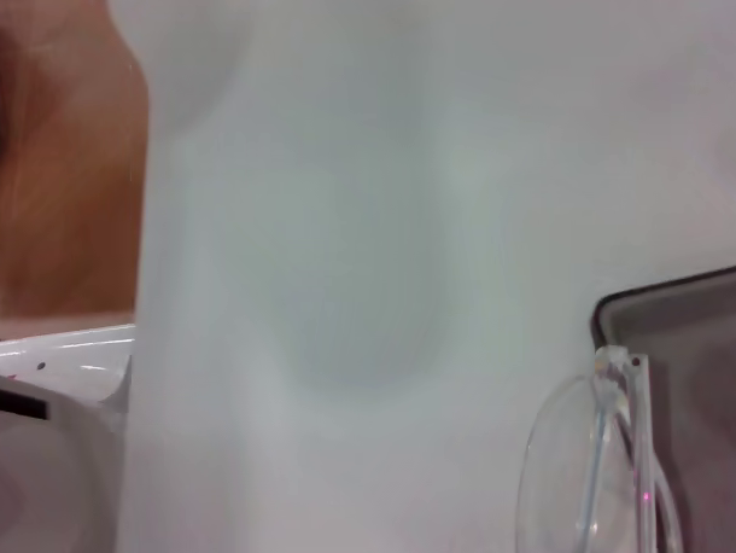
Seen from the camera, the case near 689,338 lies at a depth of 0.24 metres.
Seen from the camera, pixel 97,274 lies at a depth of 1.16 metres.
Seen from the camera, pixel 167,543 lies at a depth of 0.25 metres.
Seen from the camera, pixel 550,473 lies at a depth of 0.24 metres.
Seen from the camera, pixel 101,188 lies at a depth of 1.22 metres.
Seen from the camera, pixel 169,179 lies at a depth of 0.30 metres.
